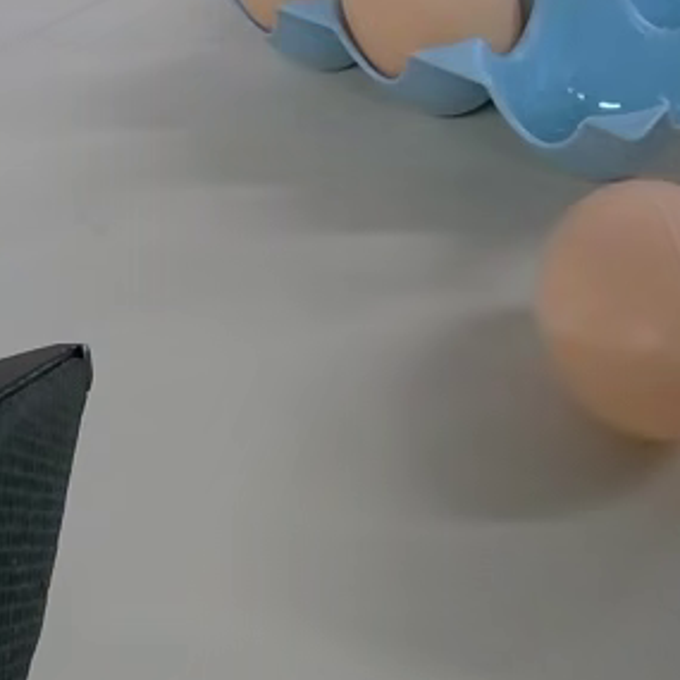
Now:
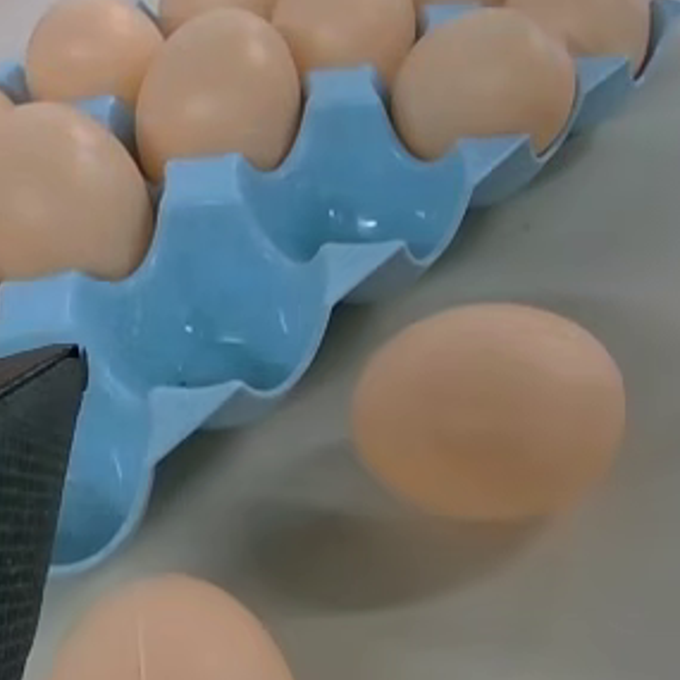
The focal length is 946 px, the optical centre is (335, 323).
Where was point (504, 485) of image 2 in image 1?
out of view
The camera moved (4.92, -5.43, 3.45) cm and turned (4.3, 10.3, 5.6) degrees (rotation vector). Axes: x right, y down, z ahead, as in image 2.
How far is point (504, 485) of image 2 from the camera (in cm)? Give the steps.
Same point in image 1: out of view, so can't triangulate
Estimated depth: about 16.9 cm
